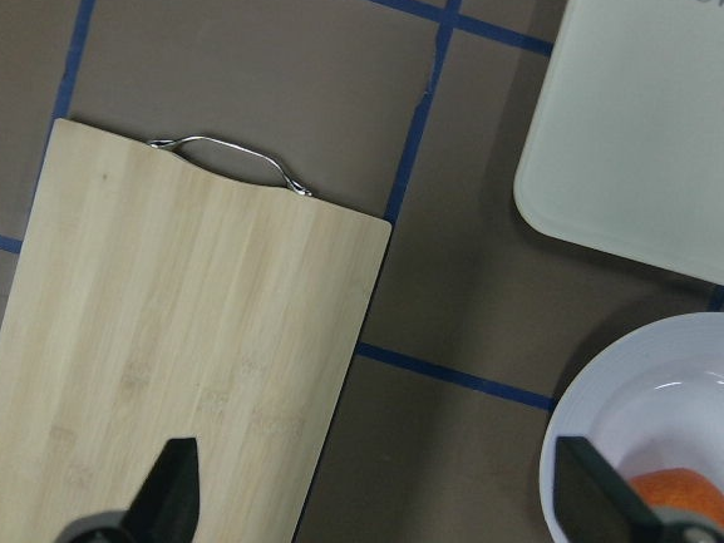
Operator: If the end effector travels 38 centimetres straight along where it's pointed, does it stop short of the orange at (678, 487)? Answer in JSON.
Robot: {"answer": false}
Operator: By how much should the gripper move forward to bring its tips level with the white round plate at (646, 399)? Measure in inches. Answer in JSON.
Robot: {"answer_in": 9.9}
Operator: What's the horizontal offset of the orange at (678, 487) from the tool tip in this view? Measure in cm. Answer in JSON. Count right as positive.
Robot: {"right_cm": 23.7}
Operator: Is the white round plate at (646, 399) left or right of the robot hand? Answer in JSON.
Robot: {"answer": "right"}
